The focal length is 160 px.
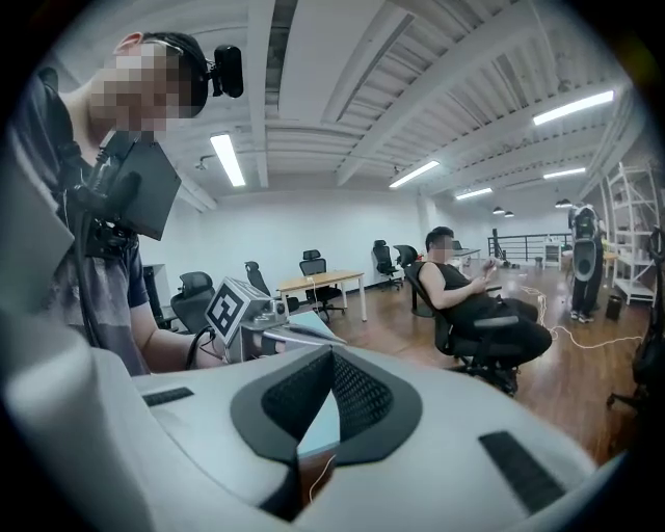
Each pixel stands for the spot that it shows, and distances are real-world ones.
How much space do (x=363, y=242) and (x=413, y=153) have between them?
2.274 metres

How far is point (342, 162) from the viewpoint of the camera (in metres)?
2.916

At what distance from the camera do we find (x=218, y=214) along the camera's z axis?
8.642 feet

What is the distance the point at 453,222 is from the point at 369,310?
438.5cm

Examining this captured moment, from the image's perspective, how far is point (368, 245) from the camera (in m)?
3.770

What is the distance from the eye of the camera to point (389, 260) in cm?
384.0

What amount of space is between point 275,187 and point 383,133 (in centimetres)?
227.9

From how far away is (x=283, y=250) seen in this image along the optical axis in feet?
10.151

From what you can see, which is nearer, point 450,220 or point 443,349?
point 443,349

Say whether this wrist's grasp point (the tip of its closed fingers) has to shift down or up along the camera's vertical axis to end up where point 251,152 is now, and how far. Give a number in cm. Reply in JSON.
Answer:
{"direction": "up", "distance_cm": 160.9}

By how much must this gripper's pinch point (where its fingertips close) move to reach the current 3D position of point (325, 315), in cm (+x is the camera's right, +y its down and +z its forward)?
(-11.8, 83.2, 250.7)

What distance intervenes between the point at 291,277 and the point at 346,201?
2.159 m

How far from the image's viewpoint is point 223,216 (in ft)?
8.774

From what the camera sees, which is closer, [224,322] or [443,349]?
[224,322]

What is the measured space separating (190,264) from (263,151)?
2496mm

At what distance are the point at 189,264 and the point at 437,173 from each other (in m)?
6.275

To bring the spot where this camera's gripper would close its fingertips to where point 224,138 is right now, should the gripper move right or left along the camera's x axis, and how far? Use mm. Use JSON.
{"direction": "left", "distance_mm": 1008}

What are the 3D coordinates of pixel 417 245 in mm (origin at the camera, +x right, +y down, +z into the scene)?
(2533, -553, 4350)

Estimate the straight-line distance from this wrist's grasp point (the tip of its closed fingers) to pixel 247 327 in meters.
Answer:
0.116

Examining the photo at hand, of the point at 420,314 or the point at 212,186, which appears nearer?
the point at 420,314

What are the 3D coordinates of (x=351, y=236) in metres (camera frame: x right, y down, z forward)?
(0.439, -0.650, 3.600)

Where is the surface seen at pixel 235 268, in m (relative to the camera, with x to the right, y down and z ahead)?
(-1.915, 0.088, 2.774)

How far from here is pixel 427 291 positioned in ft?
2.848

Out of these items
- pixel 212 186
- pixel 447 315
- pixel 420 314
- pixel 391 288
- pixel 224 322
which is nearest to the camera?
pixel 224 322

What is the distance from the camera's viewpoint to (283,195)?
9.964ft

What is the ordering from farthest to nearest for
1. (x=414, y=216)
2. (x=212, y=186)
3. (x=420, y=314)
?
(x=414, y=216) → (x=212, y=186) → (x=420, y=314)

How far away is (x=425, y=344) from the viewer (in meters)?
1.438
